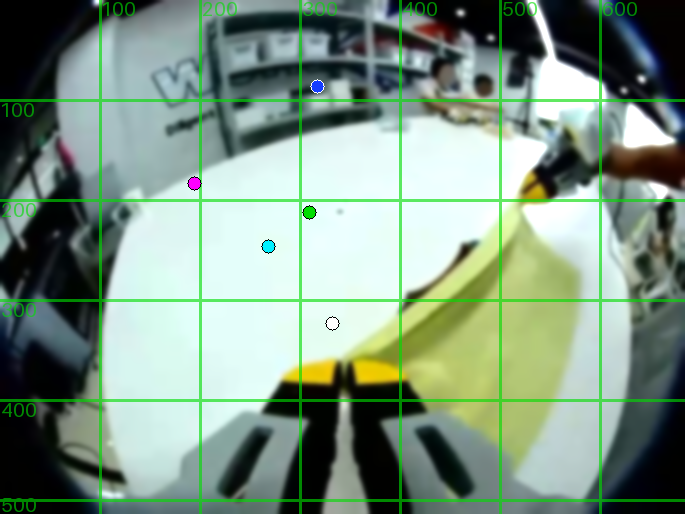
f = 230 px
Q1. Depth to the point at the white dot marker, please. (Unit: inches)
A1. 9 in

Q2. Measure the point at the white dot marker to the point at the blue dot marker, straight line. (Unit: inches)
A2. 113 in

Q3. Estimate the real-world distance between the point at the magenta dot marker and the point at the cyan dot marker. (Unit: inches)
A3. 19 in

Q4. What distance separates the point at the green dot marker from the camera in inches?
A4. 15 in

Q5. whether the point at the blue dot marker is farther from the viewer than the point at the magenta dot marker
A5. yes

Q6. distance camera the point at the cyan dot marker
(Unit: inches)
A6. 13 in

